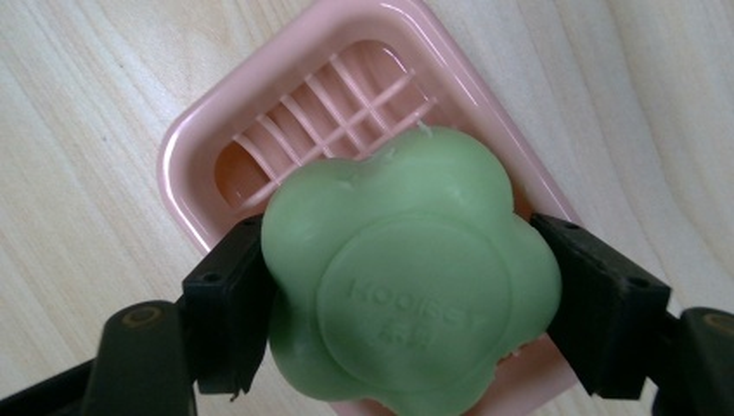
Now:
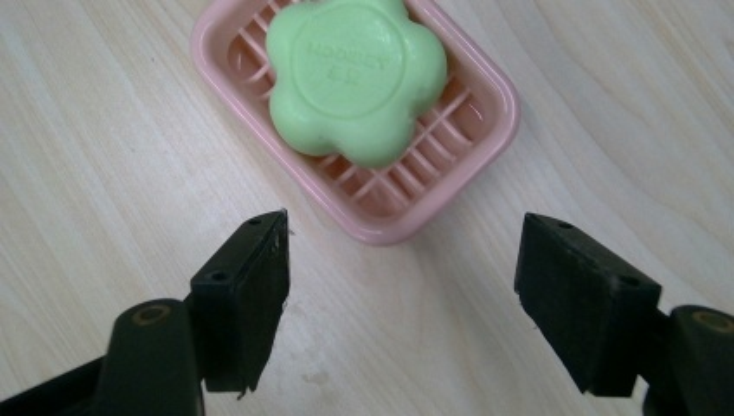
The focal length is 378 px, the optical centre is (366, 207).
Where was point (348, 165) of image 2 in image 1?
hidden
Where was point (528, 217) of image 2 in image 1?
on the gripper
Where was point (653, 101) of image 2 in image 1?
out of view
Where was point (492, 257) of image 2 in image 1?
out of view
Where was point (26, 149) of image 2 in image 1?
out of view
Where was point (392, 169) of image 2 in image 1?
hidden
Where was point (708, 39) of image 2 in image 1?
out of view
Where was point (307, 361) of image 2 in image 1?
out of view
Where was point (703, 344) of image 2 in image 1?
on the gripper
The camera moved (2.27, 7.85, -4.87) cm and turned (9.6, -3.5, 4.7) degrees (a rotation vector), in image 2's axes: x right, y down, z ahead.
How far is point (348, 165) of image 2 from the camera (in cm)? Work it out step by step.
In image 1: hidden, so can't triangulate
Depth by eye ≈ 16.4 cm
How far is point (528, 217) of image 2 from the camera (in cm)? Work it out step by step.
In image 1: it moves with the camera, so can't triangulate
Depth by eye ≈ 9.4 cm
